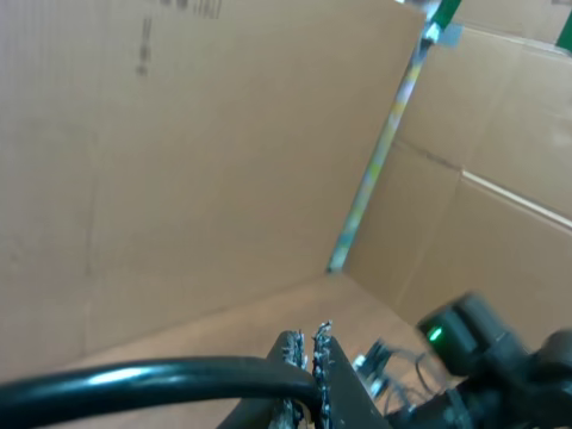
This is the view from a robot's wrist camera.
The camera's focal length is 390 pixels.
> What's the camera's distance to point (358, 47) (mm)? Just the number.
806
> how far away is point (504, 94) from the camera in this shot
I need it in mm. Just the number.
823
> What's the depth to point (260, 370) (mm)? Just the number.
60
> Quick check: how far is point (260, 370) from point (340, 28) (mm)? Just the number.
799
> Depth of point (398, 153) from the viewer (mm)? Just the number.
1027
> Between point (92, 196) and point (358, 47), what's the distance (mm)? Just the number.
586
> point (340, 28) vs point (92, 196), which is further away
point (340, 28)
> Report the depth value at point (160, 118). I need it in mm. Just the number.
608
